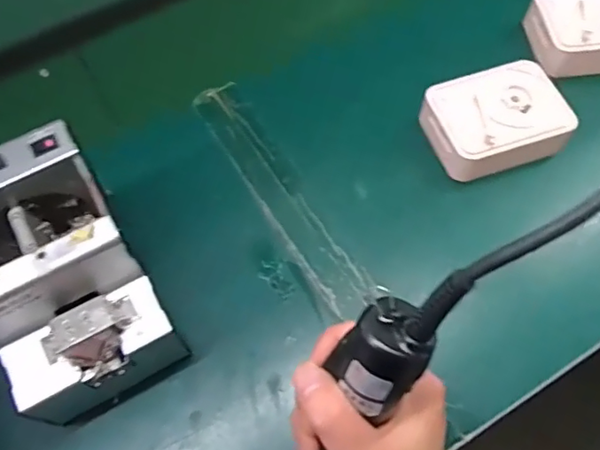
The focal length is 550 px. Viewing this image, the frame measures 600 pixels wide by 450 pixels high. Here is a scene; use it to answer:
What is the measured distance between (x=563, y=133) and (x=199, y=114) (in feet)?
1.235

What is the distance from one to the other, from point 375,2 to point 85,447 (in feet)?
2.098

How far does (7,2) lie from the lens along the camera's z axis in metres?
0.838

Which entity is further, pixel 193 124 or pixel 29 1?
pixel 29 1

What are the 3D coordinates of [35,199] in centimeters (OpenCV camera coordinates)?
(-21.2, -2.0, 43.5)

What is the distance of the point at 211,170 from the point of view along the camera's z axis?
565 millimetres

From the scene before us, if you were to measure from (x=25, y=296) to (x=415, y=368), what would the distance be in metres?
0.274

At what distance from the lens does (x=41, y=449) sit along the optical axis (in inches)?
17.86

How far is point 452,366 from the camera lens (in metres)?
0.772

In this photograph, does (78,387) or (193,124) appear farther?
(193,124)

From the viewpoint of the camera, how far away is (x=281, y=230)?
1.804 feet

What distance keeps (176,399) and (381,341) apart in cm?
28.4

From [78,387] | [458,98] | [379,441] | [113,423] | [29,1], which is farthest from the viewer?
[29,1]

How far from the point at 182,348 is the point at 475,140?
13.22 inches

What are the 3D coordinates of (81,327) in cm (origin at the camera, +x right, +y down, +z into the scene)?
(-16.3, 7.6, 40.7)

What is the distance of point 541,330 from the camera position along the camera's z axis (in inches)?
30.87

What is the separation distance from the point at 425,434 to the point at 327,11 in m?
0.612

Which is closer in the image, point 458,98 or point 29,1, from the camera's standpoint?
point 458,98

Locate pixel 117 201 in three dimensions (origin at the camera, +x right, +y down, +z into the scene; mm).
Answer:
(-174, -22, 522)

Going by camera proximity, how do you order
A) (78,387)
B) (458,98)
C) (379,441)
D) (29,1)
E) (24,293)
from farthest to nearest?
(29,1) → (458,98) → (78,387) → (24,293) → (379,441)

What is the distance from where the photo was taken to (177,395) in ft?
1.576

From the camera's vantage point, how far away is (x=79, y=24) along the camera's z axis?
2.383 feet

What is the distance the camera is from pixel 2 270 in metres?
0.377
